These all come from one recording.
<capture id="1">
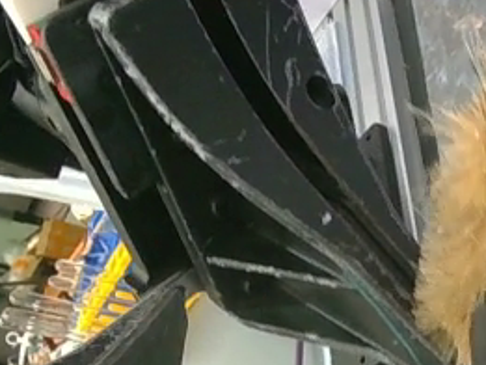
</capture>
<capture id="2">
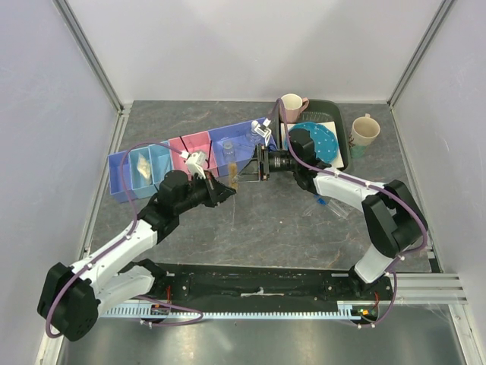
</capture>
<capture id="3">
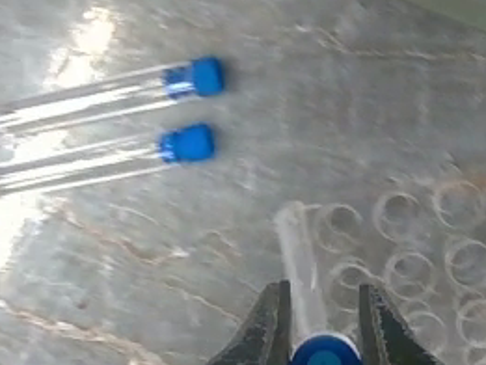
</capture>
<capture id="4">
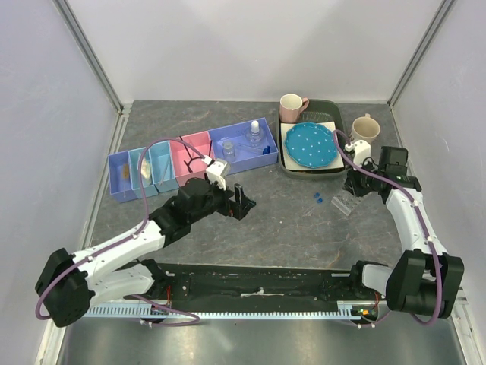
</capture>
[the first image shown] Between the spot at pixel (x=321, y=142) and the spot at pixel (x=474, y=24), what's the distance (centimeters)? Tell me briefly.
Straight line: 37.9 centimeters.

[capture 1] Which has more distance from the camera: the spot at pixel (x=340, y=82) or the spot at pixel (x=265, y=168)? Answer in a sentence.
My answer is the spot at pixel (x=340, y=82).

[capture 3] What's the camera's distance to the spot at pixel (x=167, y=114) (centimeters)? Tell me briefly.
Approximately 26.2 centimeters.

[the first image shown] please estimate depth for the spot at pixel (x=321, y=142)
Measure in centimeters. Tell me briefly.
18.2 centimeters.

